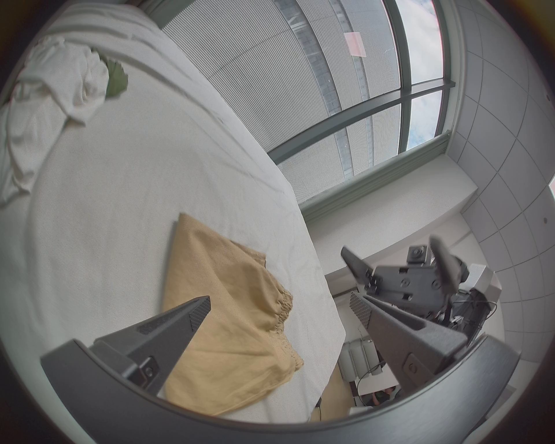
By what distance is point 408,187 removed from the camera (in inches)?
62.44

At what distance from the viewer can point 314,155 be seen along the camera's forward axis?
1.36 m

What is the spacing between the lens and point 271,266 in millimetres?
383

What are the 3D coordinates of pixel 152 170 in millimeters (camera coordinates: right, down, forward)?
(-191, -80, 180)

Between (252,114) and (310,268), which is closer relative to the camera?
(310,268)

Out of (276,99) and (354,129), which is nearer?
(276,99)

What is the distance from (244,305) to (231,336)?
0.07 meters

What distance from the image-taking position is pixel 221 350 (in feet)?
0.39

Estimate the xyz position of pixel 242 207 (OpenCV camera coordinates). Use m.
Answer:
(-0.093, -0.040, 0.395)

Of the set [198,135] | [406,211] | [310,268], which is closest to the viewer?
[198,135]

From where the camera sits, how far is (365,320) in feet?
0.23

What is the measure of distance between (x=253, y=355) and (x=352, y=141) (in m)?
1.70

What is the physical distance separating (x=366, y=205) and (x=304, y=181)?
95.0 cm

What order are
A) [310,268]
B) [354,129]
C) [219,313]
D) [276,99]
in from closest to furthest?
[219,313]
[310,268]
[276,99]
[354,129]

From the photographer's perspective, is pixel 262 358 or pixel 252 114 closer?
pixel 262 358

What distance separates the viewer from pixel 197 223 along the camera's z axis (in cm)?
19.7

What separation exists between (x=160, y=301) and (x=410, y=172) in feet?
8.61

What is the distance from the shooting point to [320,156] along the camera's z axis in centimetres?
138.3

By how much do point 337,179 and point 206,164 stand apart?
165.6 centimetres

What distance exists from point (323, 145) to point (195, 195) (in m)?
1.36

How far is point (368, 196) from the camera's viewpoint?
1830mm

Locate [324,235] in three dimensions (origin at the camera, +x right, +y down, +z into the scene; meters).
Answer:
(0.629, 0.174, 1.943)

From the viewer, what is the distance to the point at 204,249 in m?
0.19
